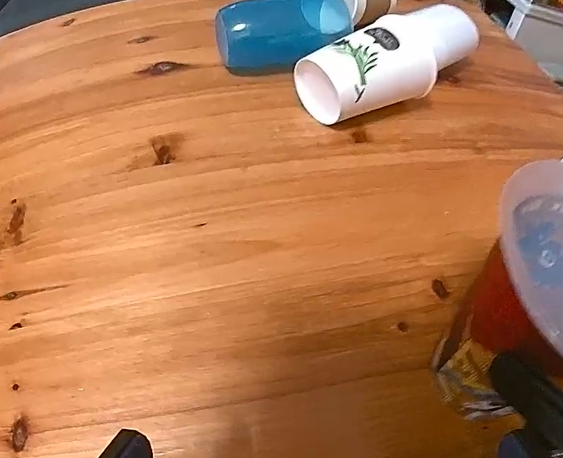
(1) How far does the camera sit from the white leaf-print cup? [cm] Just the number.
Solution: 26.1
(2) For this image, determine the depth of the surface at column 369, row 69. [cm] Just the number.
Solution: 26.2
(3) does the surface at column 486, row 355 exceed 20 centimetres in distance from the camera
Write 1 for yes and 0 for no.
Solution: 0
